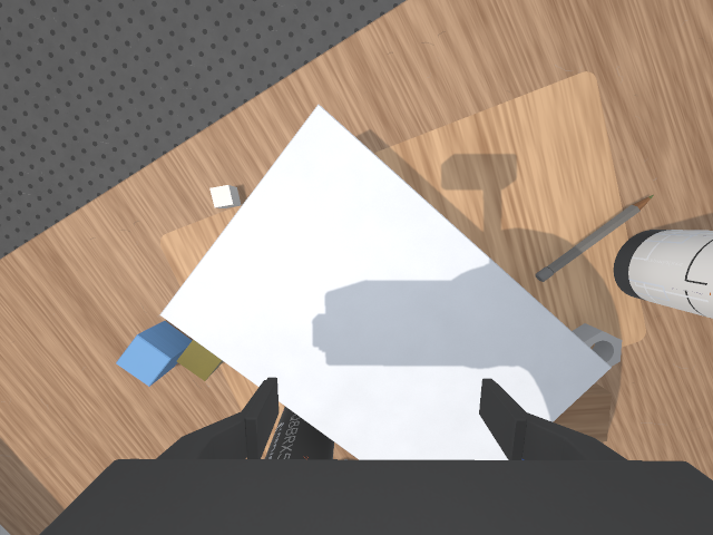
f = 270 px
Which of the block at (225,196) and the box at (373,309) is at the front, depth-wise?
box

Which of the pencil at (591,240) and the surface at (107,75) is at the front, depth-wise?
pencil at (591,240)

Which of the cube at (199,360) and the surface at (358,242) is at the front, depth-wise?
surface at (358,242)

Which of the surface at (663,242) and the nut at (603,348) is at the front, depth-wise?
surface at (663,242)

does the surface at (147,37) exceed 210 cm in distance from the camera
No.

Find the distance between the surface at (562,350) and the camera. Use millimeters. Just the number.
180

